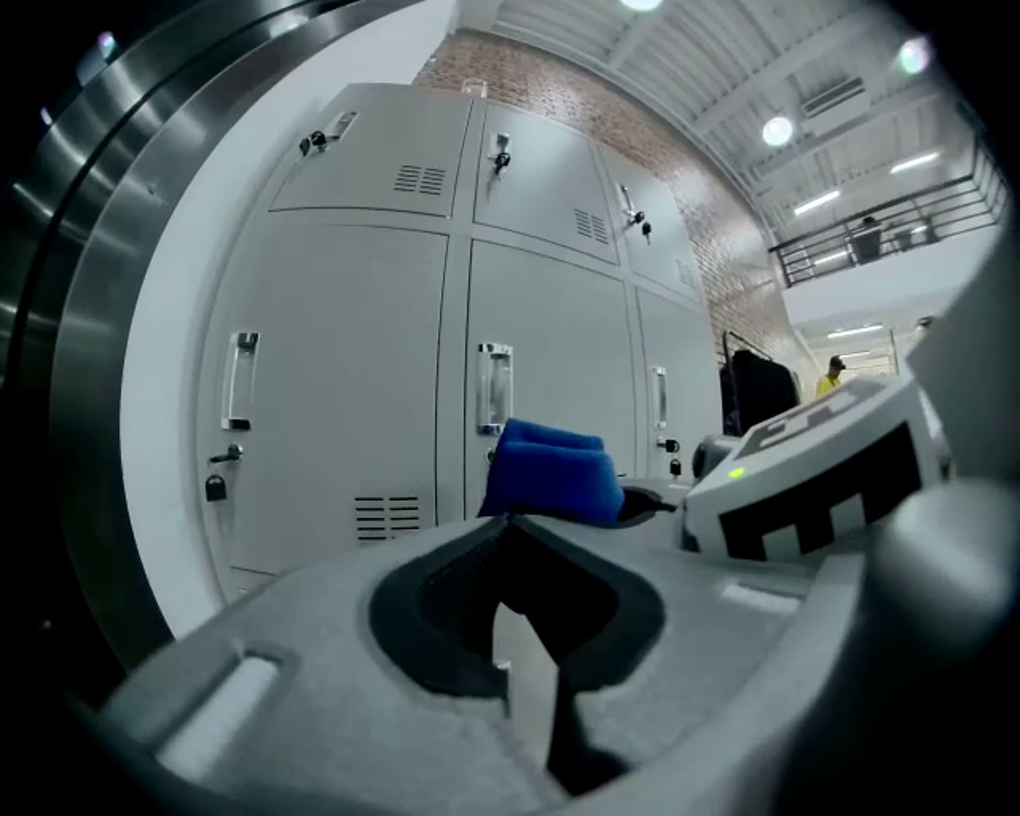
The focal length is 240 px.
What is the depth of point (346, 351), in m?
0.22
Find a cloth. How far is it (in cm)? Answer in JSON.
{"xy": [547, 472], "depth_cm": 12.9}
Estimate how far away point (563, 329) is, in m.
0.32
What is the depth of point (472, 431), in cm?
26.3
